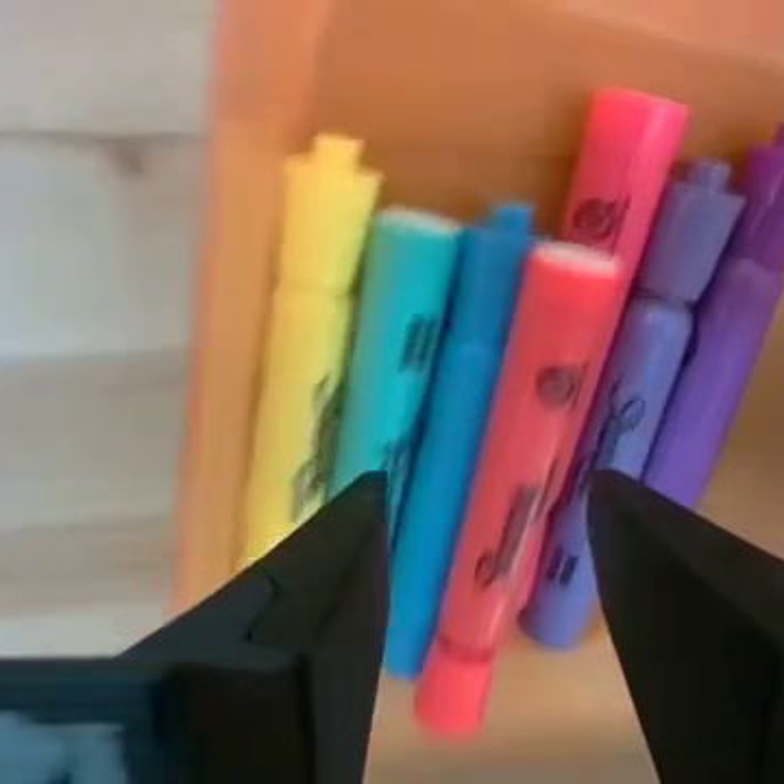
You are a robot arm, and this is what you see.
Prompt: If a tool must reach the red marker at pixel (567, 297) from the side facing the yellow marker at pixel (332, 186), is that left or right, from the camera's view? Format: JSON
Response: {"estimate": "left"}

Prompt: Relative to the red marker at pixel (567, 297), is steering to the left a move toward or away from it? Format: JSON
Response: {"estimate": "away from"}

